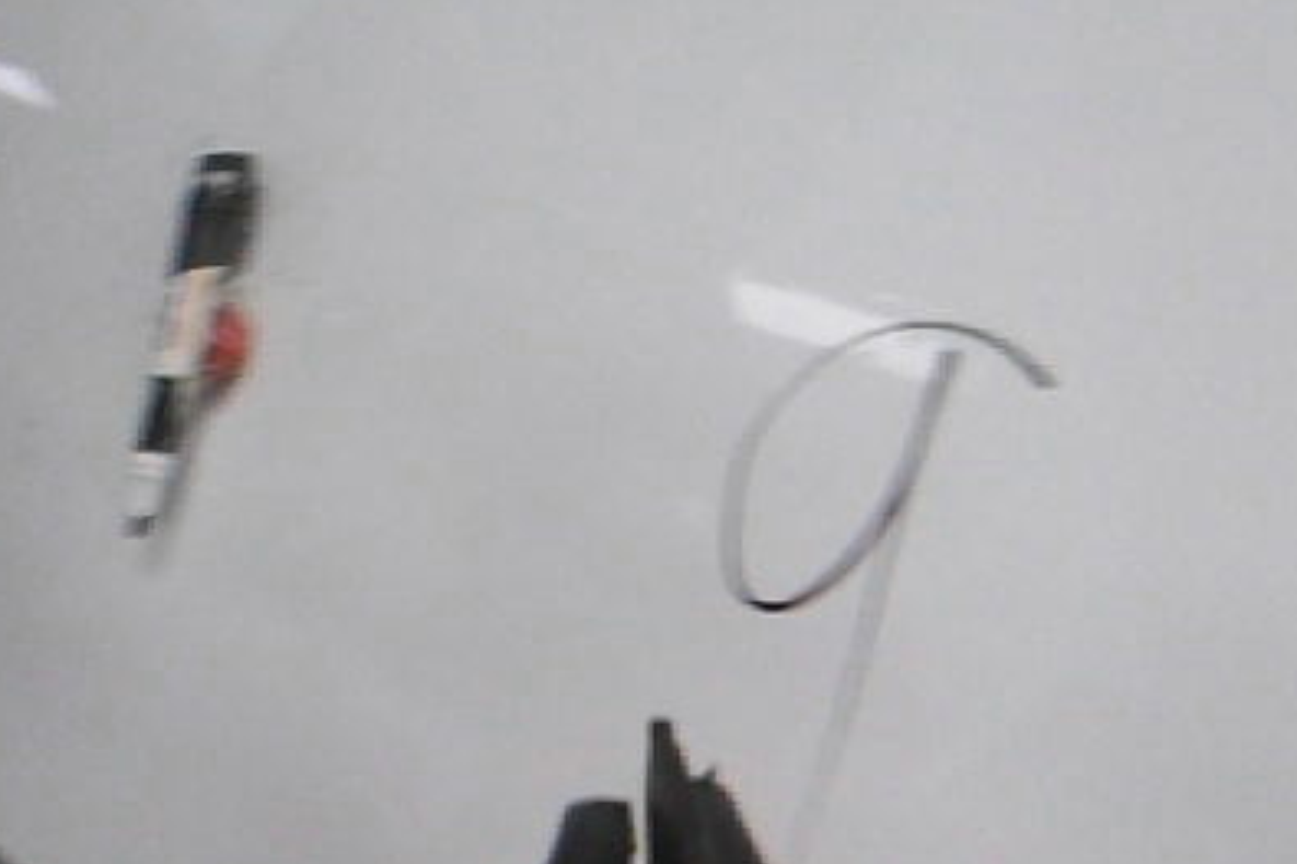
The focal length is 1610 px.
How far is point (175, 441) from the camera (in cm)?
61.1
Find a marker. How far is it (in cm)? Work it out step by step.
Pixel: (224, 182)
Endpoints: (135, 535), (235, 154)
Apparent size = √((235 - 135)² + (535 - 154)²) = 394 px
True size ≈ 15.2 cm
Distance = focal length × true size / apparent size = 1610 × 15.2 / 394 = 62.1 cm
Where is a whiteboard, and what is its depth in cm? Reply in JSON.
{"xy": [1223, 67], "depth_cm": 39.4}
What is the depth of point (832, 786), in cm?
43.7
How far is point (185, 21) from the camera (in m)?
0.627
